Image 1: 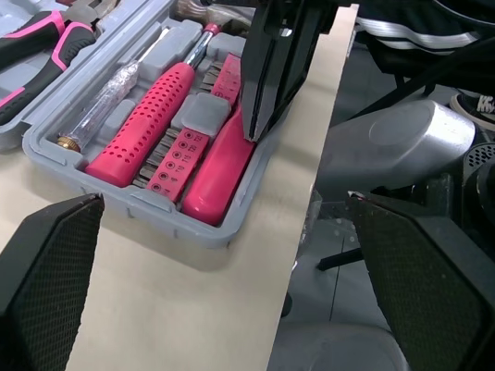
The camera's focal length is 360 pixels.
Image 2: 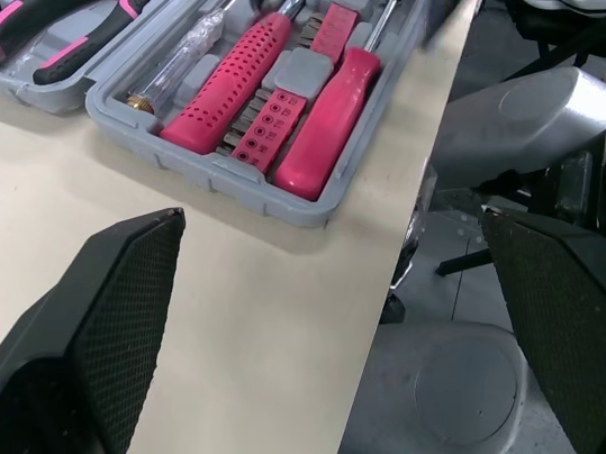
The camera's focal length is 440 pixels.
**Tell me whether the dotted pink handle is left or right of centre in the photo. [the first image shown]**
Left

